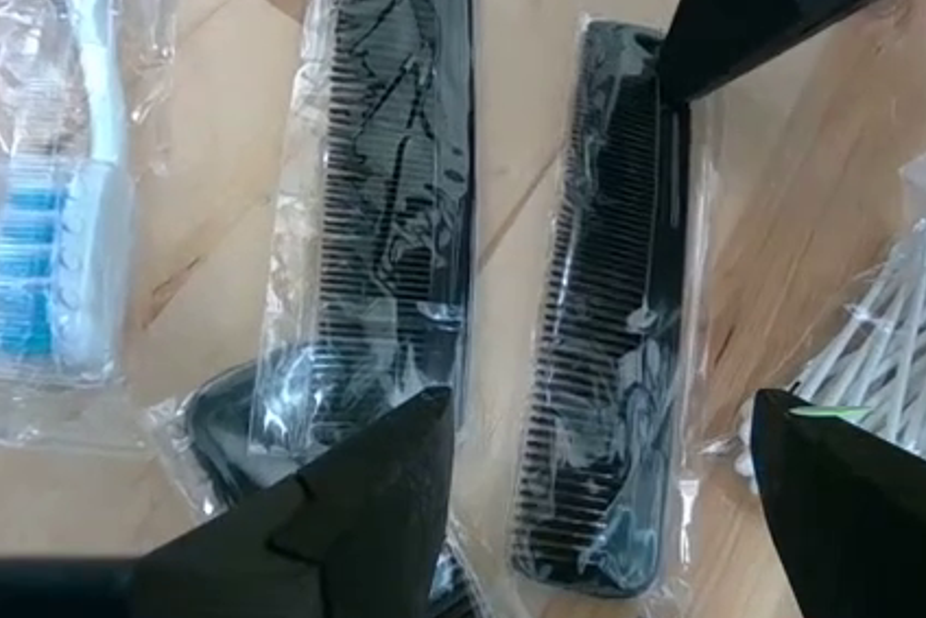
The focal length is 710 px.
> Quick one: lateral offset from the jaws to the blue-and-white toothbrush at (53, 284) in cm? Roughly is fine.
left 9
